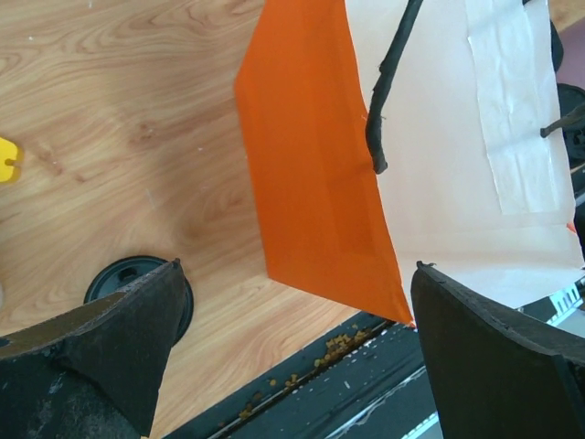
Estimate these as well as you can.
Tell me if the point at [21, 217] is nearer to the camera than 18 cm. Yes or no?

No.

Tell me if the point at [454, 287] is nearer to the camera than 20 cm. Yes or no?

Yes.

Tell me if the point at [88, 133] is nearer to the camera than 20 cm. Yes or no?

No.

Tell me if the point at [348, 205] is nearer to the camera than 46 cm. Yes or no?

Yes.

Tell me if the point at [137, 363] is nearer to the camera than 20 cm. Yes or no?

Yes.

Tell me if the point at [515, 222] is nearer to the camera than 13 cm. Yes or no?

No.

